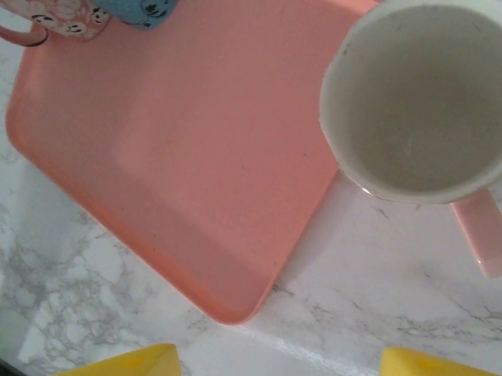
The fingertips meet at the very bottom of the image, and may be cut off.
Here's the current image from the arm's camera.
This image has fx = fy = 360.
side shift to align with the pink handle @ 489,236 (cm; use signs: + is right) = 8.2
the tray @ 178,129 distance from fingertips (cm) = 27.6
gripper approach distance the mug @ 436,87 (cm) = 15.6
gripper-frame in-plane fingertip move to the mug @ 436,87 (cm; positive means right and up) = [9.1, 5.6]
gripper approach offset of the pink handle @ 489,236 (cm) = 5.8
